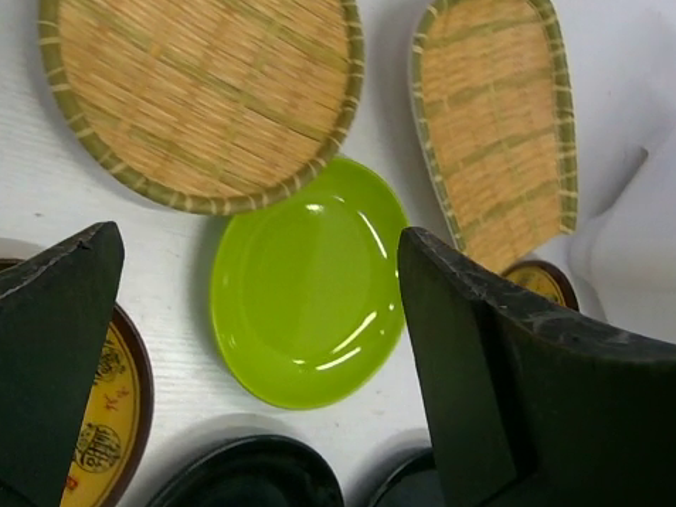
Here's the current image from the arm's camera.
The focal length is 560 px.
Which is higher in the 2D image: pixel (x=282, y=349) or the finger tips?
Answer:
the finger tips
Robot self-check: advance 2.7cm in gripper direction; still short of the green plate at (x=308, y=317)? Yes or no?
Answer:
yes
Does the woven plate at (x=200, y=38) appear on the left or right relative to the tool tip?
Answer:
left
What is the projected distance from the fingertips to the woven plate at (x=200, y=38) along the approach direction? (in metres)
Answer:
0.160m
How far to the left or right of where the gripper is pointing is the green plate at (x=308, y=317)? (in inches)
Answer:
0.9in right
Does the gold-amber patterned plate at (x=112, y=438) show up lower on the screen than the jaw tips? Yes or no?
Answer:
yes
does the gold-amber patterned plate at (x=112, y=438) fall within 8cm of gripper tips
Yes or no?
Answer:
no
